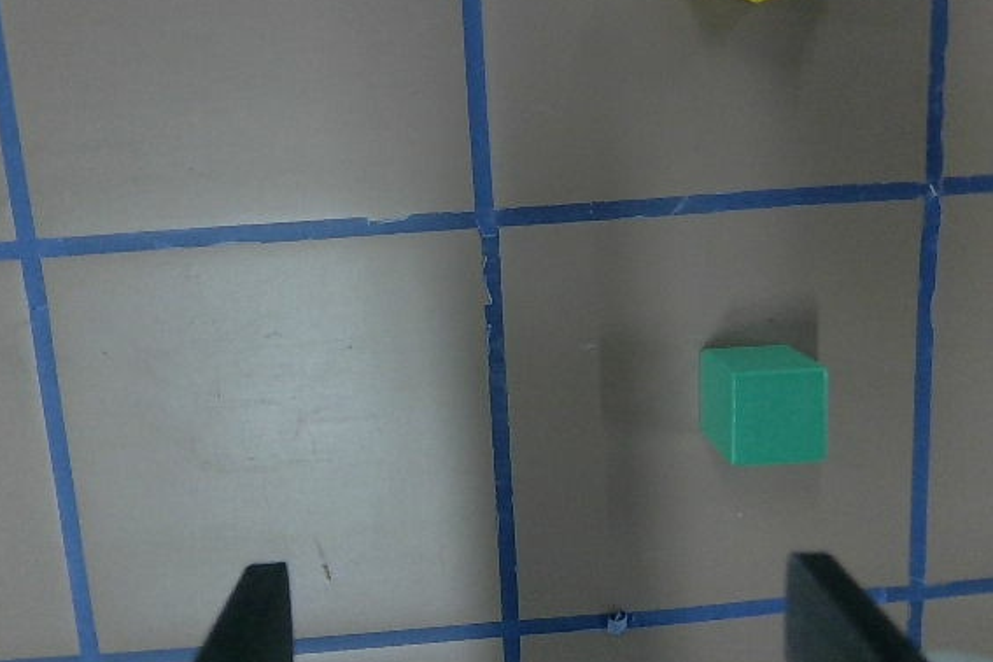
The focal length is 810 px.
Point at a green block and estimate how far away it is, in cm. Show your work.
Pixel: (766, 394)
Edges: (701, 405), (827, 405)
Apparent span = 827 − 701 = 126 px
Actual span ≈ 6.3 cm
Distance = focal length × actual span ÷ apparent span = 810 × 6.3 ÷ 126 = 40.5 cm
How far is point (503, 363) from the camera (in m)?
0.443
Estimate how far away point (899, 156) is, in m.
0.432
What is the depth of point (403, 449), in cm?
44.9
